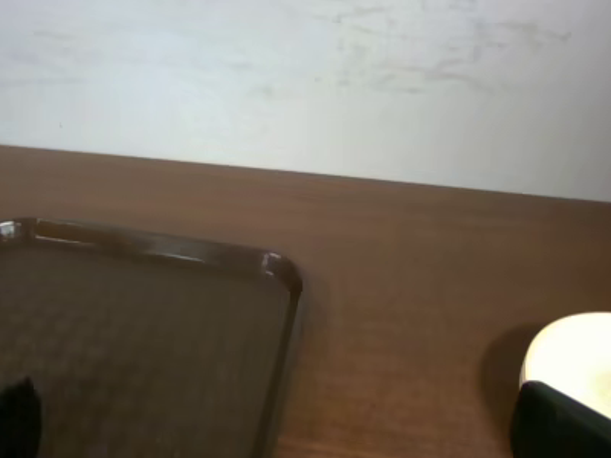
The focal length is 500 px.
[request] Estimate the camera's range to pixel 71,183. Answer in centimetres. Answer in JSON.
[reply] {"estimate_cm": 55.1}
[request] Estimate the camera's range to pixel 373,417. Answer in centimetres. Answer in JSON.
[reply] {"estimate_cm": 30.9}
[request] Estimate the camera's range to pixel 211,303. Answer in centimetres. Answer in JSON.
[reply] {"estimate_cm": 38.9}
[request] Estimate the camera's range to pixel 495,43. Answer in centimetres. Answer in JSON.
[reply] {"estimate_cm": 55.3}
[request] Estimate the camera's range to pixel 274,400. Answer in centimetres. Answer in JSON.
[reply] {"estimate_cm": 30.7}
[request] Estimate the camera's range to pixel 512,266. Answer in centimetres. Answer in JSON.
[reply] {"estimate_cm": 48.3}
